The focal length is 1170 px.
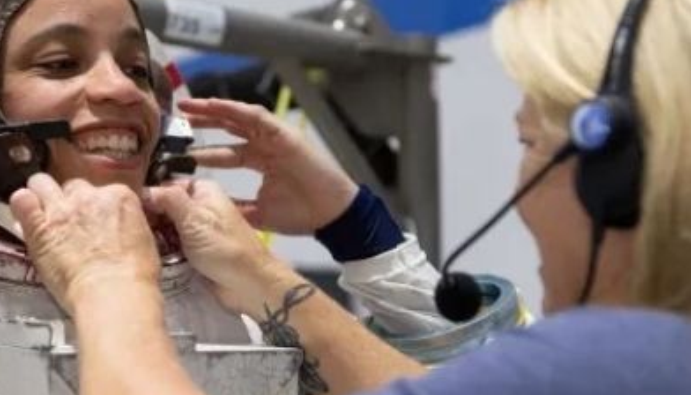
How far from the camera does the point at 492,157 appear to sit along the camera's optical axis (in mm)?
2627

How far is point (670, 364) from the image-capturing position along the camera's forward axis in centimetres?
73

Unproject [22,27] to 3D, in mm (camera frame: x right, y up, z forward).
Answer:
(-337, 177, 1204)

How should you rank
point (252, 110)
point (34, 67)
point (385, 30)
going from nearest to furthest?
1. point (34, 67)
2. point (252, 110)
3. point (385, 30)

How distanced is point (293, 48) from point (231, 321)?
3.26 feet

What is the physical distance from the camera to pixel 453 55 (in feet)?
8.88

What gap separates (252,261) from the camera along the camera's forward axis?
1.21m

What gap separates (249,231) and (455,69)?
1.55m

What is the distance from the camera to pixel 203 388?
3.50 ft

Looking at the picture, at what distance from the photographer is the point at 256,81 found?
2.52m

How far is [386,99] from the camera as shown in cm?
235

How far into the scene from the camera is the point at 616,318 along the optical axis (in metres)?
0.75

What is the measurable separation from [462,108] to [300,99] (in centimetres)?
59

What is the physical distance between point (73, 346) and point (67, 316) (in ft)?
0.23

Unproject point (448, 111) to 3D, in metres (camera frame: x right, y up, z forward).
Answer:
(0.24, 0.20, 2.73)

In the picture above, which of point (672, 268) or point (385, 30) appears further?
point (385, 30)

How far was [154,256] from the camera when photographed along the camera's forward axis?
3.29 ft

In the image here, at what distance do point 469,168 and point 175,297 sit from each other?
1.54 meters

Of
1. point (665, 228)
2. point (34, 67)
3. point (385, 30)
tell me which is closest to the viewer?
point (665, 228)

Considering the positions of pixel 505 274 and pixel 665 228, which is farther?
pixel 505 274

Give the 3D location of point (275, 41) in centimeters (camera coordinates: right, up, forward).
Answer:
(-13, 28, 212)

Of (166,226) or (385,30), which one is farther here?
(385,30)

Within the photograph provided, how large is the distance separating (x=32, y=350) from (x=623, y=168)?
1.72 feet
